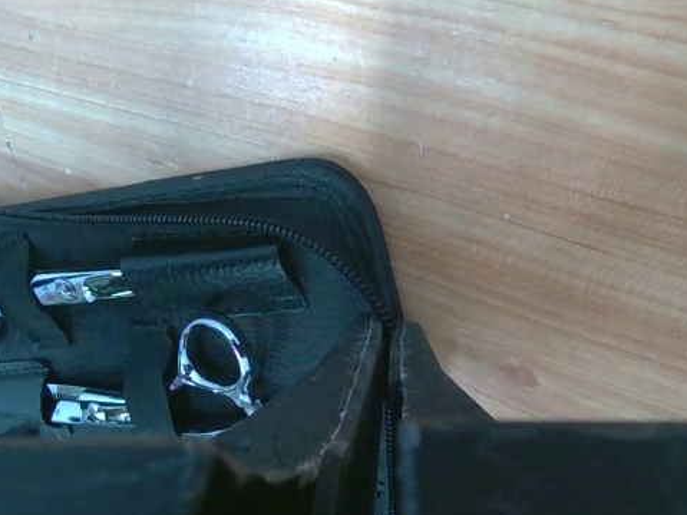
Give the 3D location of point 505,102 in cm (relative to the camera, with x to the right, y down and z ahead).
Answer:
(3.3, -3.2, 12.3)

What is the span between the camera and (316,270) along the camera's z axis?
158 mm

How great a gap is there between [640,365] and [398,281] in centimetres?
5.9

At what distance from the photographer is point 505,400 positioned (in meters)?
0.147

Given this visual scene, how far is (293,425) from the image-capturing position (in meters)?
0.082

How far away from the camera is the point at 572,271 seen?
0.418 ft

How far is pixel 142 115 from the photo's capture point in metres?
0.174

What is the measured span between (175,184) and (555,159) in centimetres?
10.2

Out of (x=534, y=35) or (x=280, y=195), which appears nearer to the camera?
(x=534, y=35)

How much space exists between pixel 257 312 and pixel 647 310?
0.326ft

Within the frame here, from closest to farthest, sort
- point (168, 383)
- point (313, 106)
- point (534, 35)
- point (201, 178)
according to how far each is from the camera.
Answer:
point (534, 35) < point (313, 106) < point (201, 178) < point (168, 383)

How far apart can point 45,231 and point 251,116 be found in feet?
0.280

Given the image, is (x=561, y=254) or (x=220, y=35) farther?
(x=220, y=35)

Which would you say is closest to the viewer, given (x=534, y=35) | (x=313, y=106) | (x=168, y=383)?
(x=534, y=35)

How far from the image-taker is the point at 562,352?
135mm

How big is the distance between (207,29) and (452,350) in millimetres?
98

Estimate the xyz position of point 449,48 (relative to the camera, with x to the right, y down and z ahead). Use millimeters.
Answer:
(22, -43, 125)

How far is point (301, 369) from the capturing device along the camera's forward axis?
172 millimetres

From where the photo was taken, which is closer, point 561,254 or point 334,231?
point 561,254

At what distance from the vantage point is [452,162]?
0.436 feet

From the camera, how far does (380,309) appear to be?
5.92 inches

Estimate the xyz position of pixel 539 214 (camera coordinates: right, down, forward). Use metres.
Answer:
(0.042, -0.009, 0.127)

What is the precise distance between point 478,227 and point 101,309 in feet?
0.409
